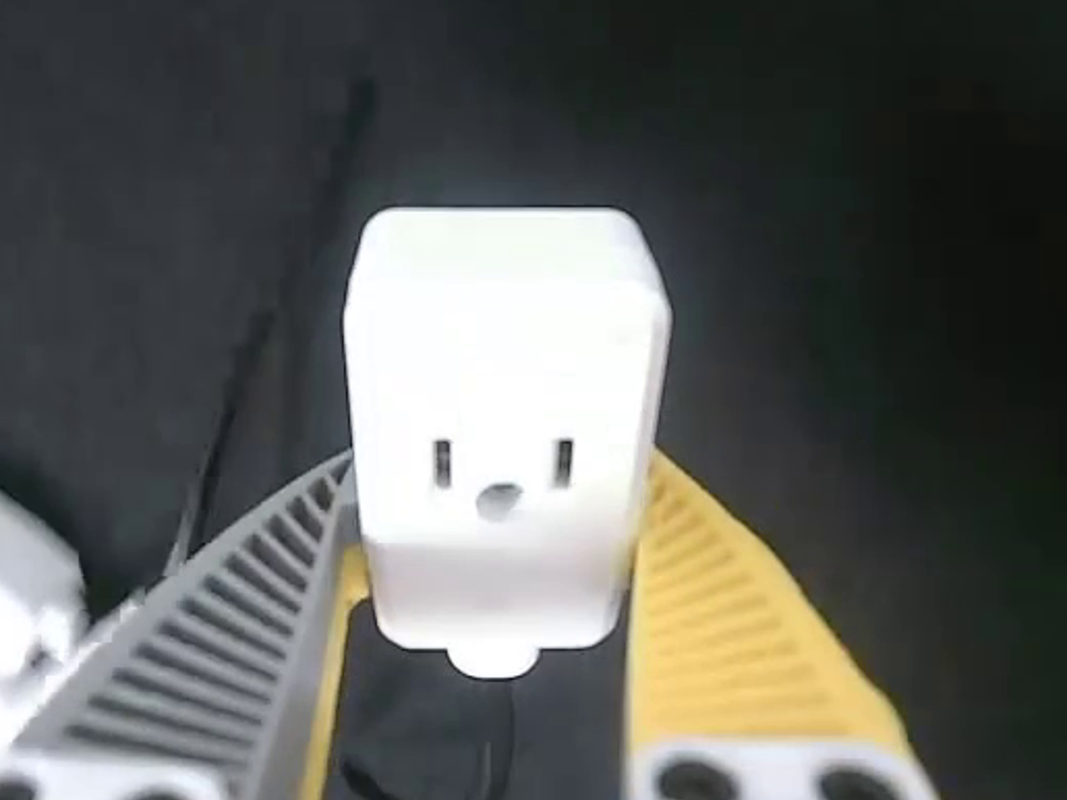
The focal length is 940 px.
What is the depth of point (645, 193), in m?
0.20
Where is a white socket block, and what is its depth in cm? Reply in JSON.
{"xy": [506, 332], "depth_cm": 9.5}
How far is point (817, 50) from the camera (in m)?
0.19
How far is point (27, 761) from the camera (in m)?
0.07
